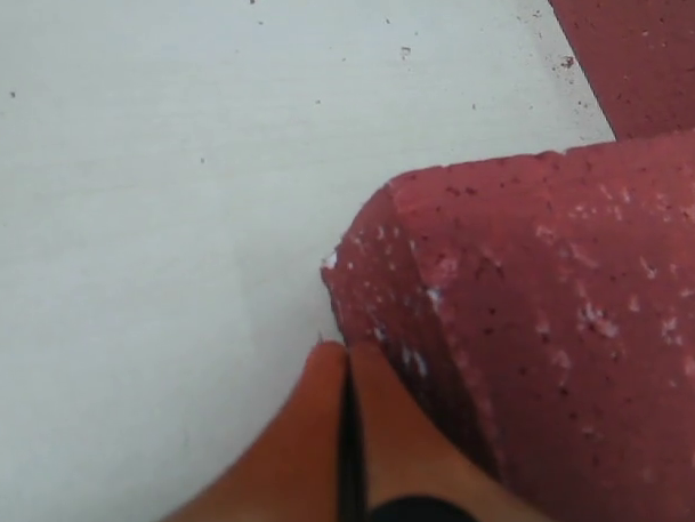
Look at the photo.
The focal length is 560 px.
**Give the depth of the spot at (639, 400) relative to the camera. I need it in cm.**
Looks like 10.2 cm.

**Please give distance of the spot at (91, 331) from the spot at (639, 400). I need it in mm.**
I'd say 109 mm.

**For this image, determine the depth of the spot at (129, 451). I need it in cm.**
Estimated at 11.8 cm.

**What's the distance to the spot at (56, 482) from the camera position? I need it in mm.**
It's 111 mm away.

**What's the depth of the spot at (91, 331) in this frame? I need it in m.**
It's roughly 0.123 m from the lens.

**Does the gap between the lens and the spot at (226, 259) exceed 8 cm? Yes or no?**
Yes

